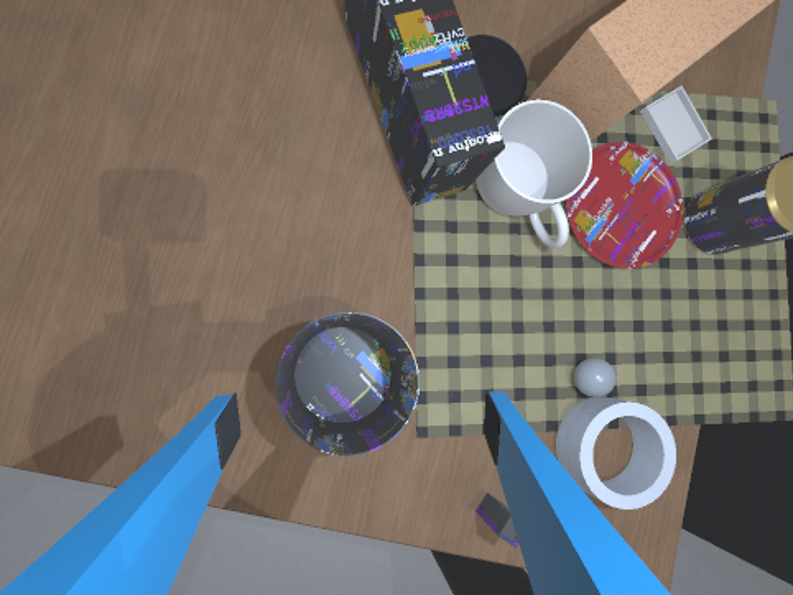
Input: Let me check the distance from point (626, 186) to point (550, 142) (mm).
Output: 111 mm.
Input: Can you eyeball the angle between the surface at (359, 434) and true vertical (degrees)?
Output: 4 degrees.
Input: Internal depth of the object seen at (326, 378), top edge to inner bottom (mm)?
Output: 105 mm.
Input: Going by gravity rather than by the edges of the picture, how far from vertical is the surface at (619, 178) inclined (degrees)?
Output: 90 degrees.
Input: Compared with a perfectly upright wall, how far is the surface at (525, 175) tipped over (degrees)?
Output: 90 degrees.
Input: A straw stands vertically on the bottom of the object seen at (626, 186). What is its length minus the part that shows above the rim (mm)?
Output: 8 mm.
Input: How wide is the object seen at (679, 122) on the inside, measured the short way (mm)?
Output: 48 mm.
